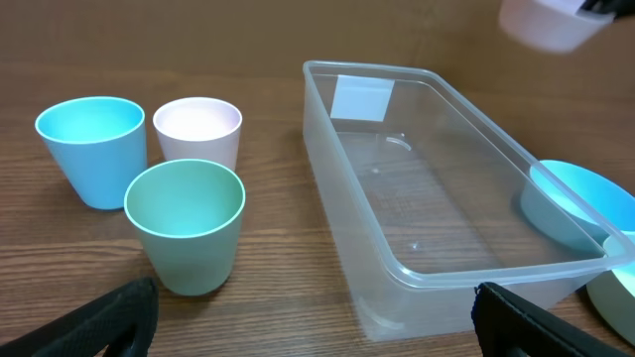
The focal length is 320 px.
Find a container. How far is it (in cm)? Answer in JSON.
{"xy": [420, 167], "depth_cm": 43.5}
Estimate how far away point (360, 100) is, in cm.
44.2
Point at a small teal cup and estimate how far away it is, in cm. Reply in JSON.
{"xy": [91, 128], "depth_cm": 29.5}
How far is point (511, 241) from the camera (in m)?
0.312
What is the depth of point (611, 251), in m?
0.225
